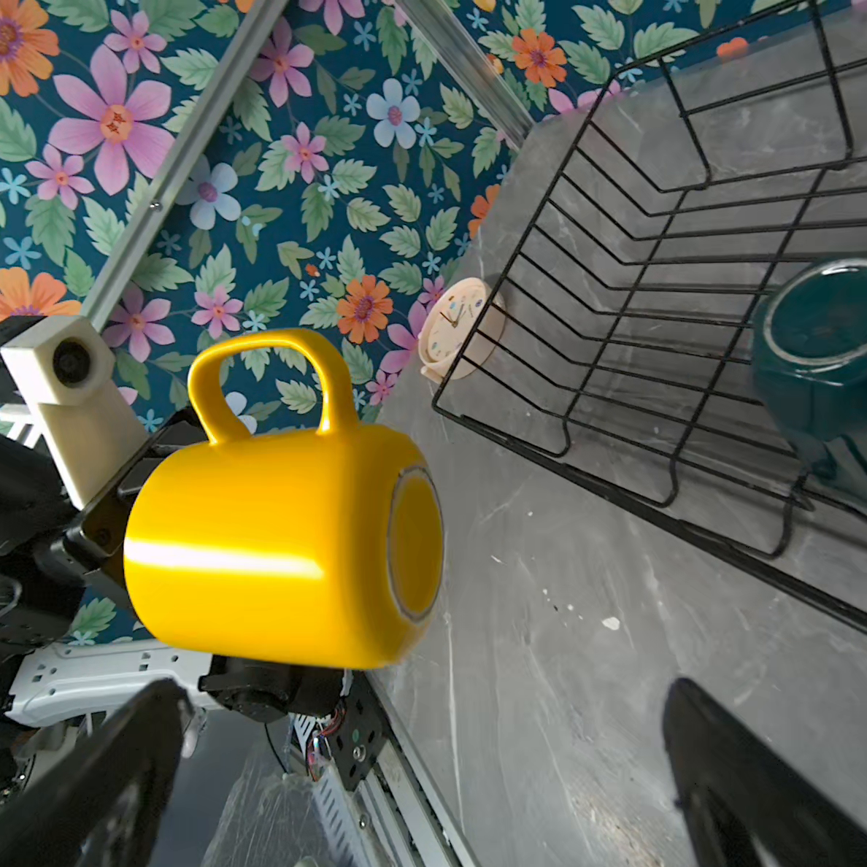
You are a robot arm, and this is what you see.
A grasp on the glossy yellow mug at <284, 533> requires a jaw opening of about 11 centimetres.
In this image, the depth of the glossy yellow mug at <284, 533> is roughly 15 centimetres.
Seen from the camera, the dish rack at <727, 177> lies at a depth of 45 centimetres.
